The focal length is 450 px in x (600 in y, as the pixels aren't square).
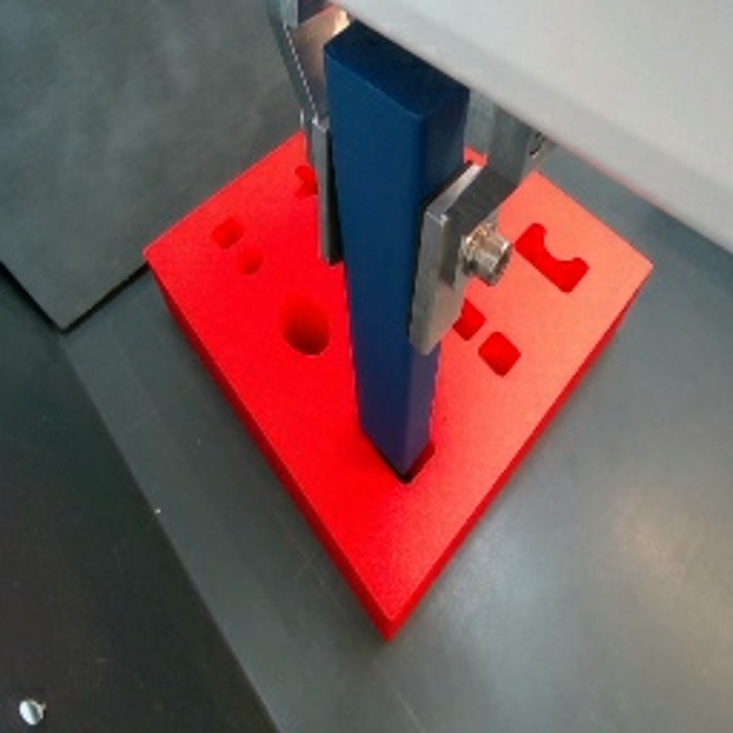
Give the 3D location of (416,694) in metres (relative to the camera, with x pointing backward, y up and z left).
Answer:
(-0.225, -0.123, -0.030)

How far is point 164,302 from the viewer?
1.089 feet

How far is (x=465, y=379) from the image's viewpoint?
0.24 m

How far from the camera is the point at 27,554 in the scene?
6.49 inches

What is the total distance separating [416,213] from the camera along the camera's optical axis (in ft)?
0.38

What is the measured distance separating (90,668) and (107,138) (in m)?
0.28

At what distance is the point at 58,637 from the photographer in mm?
152

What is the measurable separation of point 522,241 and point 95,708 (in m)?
0.28

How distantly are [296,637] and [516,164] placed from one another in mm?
208

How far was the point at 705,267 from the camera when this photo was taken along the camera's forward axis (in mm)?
336

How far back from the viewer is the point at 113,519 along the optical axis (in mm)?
227

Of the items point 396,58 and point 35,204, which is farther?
point 35,204

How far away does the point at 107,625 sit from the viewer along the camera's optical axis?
175mm

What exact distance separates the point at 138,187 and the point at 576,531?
0.35 meters

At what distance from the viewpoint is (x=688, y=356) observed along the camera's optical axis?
0.30 metres

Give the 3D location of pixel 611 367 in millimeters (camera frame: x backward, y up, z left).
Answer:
(-301, 1, -171)

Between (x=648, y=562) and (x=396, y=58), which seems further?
(x=648, y=562)

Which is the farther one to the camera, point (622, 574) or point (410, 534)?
point (622, 574)

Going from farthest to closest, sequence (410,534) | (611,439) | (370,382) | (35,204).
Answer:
(35,204) → (611,439) → (410,534) → (370,382)

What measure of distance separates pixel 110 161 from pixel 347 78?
0.939ft

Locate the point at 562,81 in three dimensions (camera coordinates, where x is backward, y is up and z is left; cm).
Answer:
(-6.6, 3.2, -3.0)

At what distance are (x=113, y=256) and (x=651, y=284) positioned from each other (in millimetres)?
398

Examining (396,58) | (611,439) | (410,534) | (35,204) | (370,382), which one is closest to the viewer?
(396,58)
